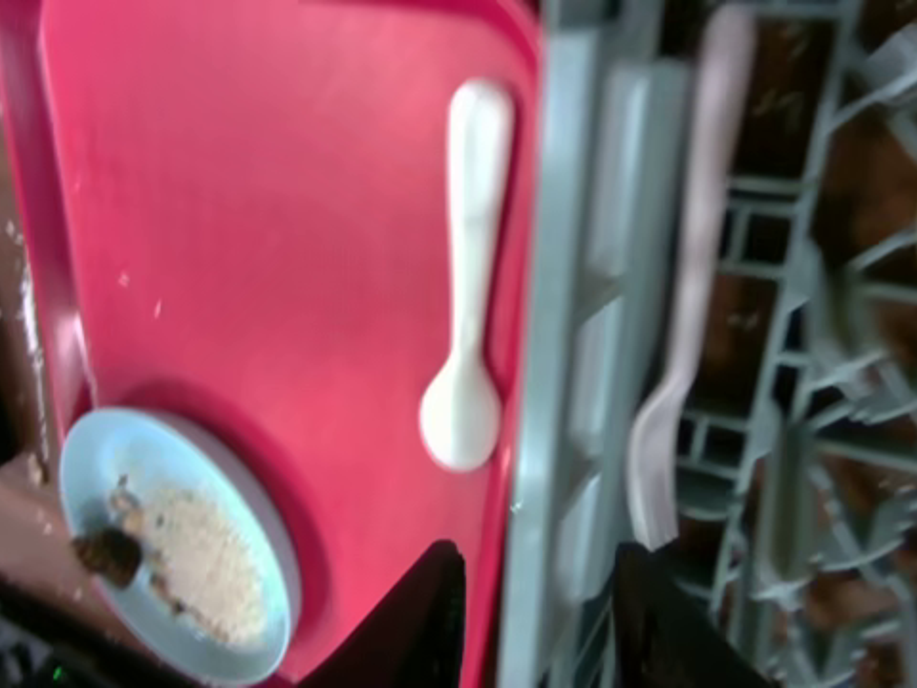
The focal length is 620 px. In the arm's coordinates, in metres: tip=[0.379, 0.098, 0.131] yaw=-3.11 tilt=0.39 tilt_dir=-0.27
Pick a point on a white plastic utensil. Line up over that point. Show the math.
White plastic utensil: at (459, 409)
Spot straight below the gripper: (668, 351)
Offset right in the image ≈ -0.087 m
Offset up in the image ≈ -0.044 m
Image right, in the arm's axes = (cos(yaw), sin(yaw)) = (cos(-3.11), sin(-3.11)) = (-1.000, -0.032)
Image up, in the arm's axes = (-sin(yaw), cos(yaw)) = (0.032, -1.000)
Move = offset right × image right + offset up × image up = -0.087 × (-1.000, -0.032) + (-0.044) × (0.032, -1.000) = (0.086, 0.047) m
New position = tip + move = (0.379, 0.098) + (0.086, 0.047) = (0.465, 0.145) m
Length of the move = √(0.086² + 0.047²) = 0.098 m
Lined up before moving (within 0.02 m)? 0.098 ≥ 0.02, so no
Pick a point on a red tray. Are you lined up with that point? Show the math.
Red tray: at (226, 123)
Spot straight below the gripper: (668, 351)
Offset right in the image ≈ -0.202 m
Offset up in the image ≈ 0.069 m
Image right, in the arm's axes = (cos(yaw), sin(yaw)) = (cos(-3.11), sin(-3.11)) = (-1.000, -0.032)
Image up, in the arm's axes = (-sin(yaw), cos(yaw)) = (0.032, -1.000)
Move = offset right × image right + offset up × image up = -0.202 × (-1.000, -0.032) + 0.069 × (0.032, -1.000) = (0.204, -0.063) m
New position = tip + move = (0.379, 0.098) + (0.204, -0.063) = (0.583, 0.035) m
Length of the move = √(0.204² + (-0.063)²) = 0.214 m
Lined up (within 0.02 m)? 0.214 ≥ 0.02, so no
